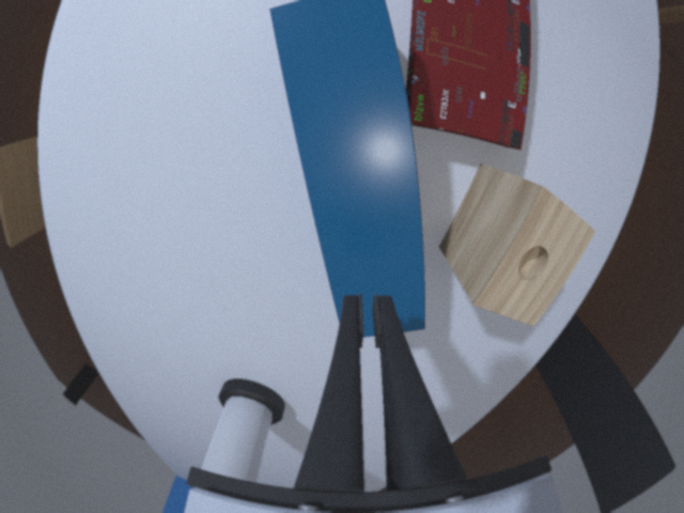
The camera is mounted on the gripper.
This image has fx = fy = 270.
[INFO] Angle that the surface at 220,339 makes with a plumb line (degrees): 90
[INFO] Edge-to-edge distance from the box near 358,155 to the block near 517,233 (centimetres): 2.3
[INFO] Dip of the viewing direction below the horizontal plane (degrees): 63
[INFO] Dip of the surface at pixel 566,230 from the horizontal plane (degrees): 0
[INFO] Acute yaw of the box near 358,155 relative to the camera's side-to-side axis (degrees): 80
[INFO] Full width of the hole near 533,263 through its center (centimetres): 2.1
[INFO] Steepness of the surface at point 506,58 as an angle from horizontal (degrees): 0
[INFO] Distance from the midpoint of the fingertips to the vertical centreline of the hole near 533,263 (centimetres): 9.2
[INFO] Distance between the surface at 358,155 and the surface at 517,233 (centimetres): 8.8
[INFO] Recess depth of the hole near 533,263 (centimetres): 1.0
